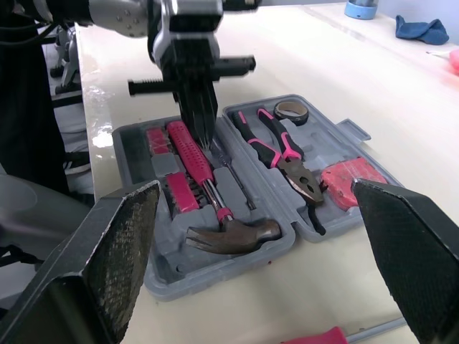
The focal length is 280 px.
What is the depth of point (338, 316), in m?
0.197
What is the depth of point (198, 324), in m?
0.188
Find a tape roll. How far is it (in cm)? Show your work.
Position in the image: (290, 110)
Edges: (276, 105), (308, 117)
Span in the image = √((308 - 276)² + (117 - 105)²) = 34 px
Real span ≈ 4.3 cm
Depth = focal length × real span / span in the image = 280 × 4.3 / 34 = 35.4 cm
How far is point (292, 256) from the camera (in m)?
0.227
